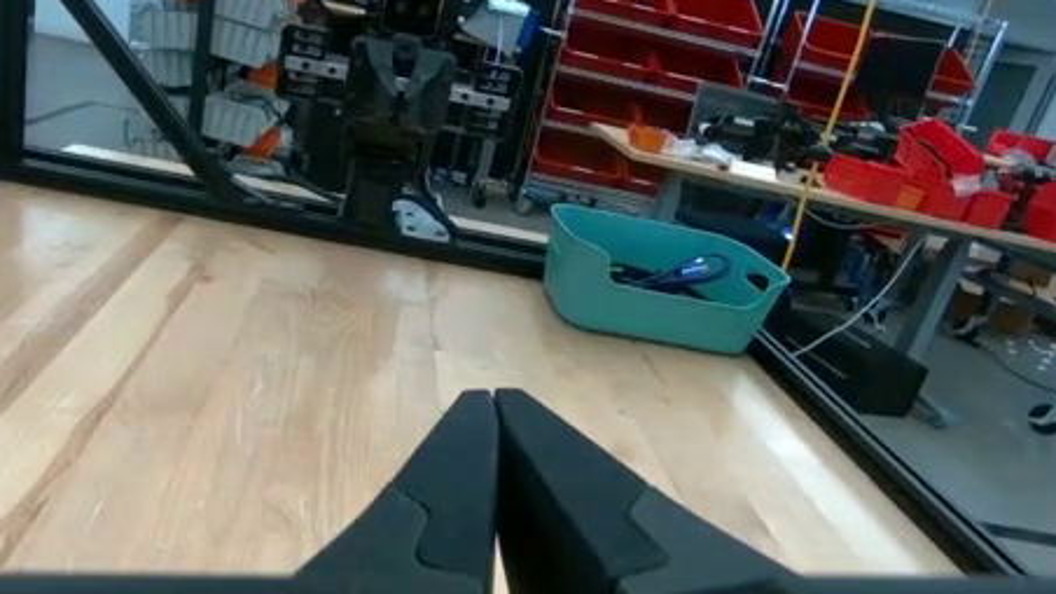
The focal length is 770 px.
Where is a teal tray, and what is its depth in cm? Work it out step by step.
Pixel: (730, 328)
Edges: (547, 261), (772, 304)
Size in pixels = sqrt((772 - 547)^2 + (304 - 261)^2) = 229 px
Real size ≈ 19.2 cm
Depth = focal length * real size / size in pixels = 770 * 19.2 / 229 = 64.6 cm
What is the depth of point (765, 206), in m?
2.808
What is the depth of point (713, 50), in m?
3.480
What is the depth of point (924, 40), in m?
3.129
